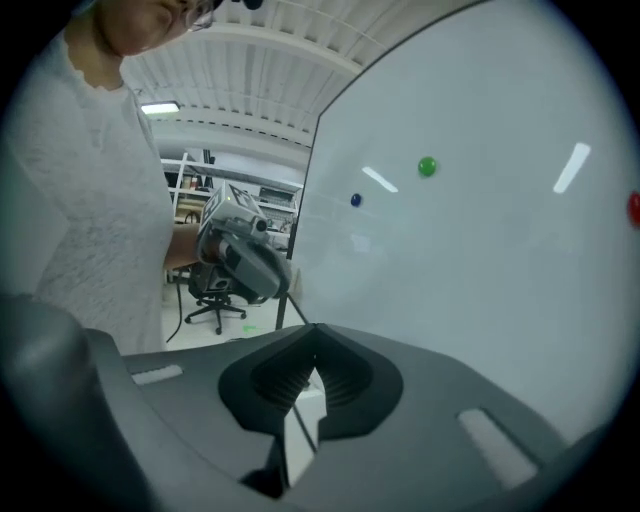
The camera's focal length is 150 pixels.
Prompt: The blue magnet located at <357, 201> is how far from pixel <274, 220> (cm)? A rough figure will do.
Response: roughly 221 centimeters

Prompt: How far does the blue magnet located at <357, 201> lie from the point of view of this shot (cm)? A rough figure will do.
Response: Maybe 33 centimeters.

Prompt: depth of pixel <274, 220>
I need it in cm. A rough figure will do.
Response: Pixel <274, 220> sits about 234 centimeters away.

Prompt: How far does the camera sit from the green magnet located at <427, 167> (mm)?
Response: 193 millimeters, roughly.

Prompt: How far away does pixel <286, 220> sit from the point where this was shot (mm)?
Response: About 2460 millimeters from the camera.

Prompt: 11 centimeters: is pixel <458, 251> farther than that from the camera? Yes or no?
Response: Yes

